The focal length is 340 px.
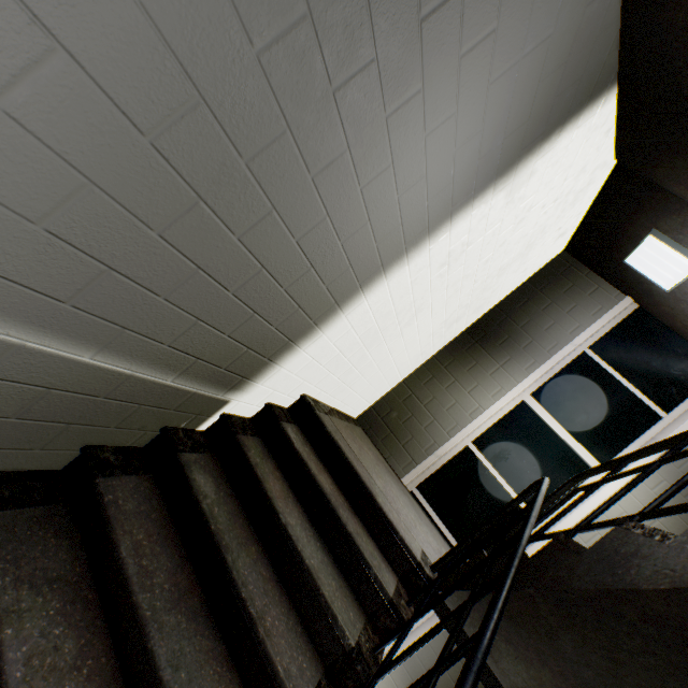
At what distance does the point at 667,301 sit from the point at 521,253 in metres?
1.67

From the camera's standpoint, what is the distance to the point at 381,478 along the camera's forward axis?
2.92m

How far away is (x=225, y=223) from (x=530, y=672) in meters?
2.24

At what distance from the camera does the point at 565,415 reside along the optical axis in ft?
12.9

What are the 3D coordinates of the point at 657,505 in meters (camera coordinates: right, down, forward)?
(1.18, 0.61, 1.30)

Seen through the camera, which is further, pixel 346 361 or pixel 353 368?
pixel 353 368

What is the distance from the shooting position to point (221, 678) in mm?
1329

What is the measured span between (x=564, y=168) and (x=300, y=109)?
2.32m

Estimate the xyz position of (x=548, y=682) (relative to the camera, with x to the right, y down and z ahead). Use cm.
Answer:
(85, 140, 143)

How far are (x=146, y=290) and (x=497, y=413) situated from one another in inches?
156

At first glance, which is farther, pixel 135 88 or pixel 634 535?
pixel 634 535

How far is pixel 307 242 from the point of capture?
143cm

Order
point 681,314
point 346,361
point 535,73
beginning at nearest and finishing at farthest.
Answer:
point 535,73
point 346,361
point 681,314

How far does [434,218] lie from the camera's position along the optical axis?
1.90 meters

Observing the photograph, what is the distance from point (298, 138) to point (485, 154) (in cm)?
113

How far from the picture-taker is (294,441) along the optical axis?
2.25m

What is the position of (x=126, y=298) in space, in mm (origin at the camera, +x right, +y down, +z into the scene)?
(-705, -148, 1114)

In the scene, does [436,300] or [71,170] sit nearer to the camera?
[71,170]

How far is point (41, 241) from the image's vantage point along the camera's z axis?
85 centimetres

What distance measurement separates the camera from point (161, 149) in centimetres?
86

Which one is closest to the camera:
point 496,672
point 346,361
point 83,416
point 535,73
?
point 83,416

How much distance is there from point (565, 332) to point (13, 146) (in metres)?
4.66

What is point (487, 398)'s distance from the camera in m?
4.01
